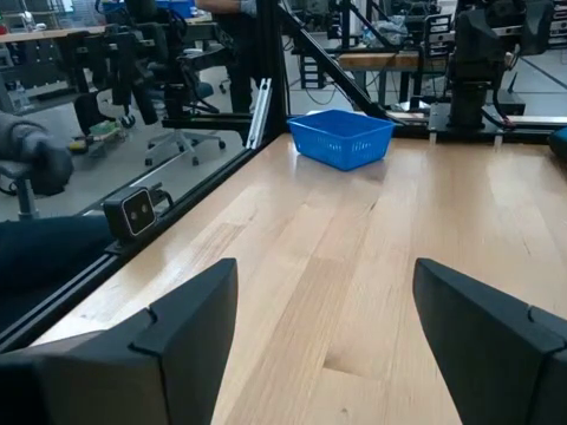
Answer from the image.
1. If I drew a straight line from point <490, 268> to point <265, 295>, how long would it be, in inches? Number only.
8.4
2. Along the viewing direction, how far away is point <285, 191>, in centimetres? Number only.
53.7
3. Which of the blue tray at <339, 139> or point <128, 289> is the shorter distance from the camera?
point <128, 289>
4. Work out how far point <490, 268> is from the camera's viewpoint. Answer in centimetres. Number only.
35.6
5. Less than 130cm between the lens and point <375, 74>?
no
